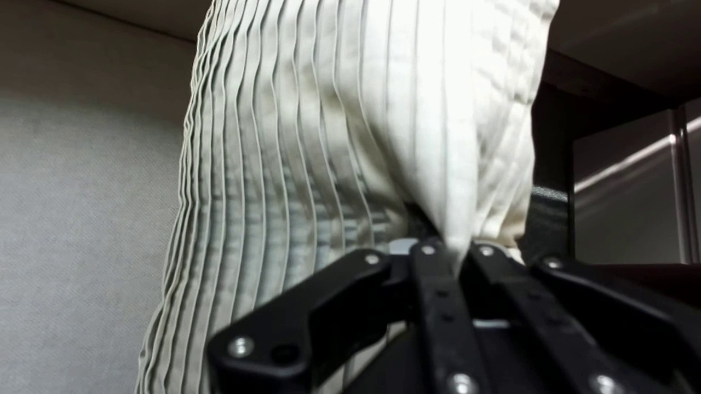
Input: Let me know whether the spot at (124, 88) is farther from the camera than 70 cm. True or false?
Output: False.
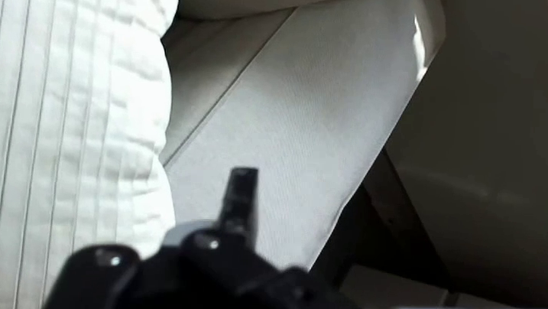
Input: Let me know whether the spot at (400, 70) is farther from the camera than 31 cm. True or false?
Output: True.
